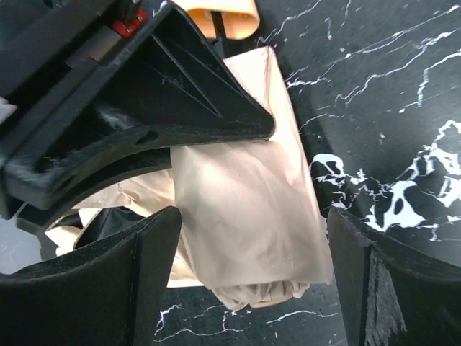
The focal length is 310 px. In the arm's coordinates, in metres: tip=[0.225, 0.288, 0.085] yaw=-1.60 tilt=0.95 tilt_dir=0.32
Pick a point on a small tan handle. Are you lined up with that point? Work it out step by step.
Small tan handle: at (241, 24)
Where the gripper would land, going straight down: (252, 213)
Offset right in the image ≈ -0.036 m
Offset up in the image ≈ 0.122 m
Image right, in the arm's axes = (cos(yaw), sin(yaw)) = (cos(-1.60), sin(-1.60)) = (-0.029, -1.000)
Image up, in the arm's axes = (-sin(yaw), cos(yaw)) = (1.000, -0.029)
Move = offset right * image right + offset up * image up = -0.036 * (-0.029, -1.000) + 0.122 * (1.000, -0.029) = (0.123, 0.032) m
New position = tip + move = (0.225, 0.288) + (0.123, 0.032) = (0.348, 0.320) m
Distance to move = sqrt(0.123^2 + 0.032^2) = 0.127 m
Lined up (within 0.02 m)? 0.127 >= 0.02, so no
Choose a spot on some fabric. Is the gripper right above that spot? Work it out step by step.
Fabric: at (237, 185)
Where the gripper would land, going straight down: (252, 213)
Offset right in the image ≈ -0.006 m
Offset up in the image ≈ 0.014 m
Image right, in the arm's axes = (cos(yaw), sin(yaw)) = (cos(-1.60), sin(-1.60)) = (-0.029, -1.000)
Image up, in the arm's axes = (-sin(yaw), cos(yaw)) = (1.000, -0.029)
Move = offset right * image right + offset up * image up = -0.006 * (-0.029, -1.000) + 0.014 * (1.000, -0.029) = (0.014, 0.006) m
New position = tip + move = (0.225, 0.288) + (0.014, 0.006) = (0.239, 0.294) m
Distance to move = sqrt(0.014^2 + 0.006^2) = 0.015 m
Lined up (within 0.02 m)? 0.015 < 0.02, so yes
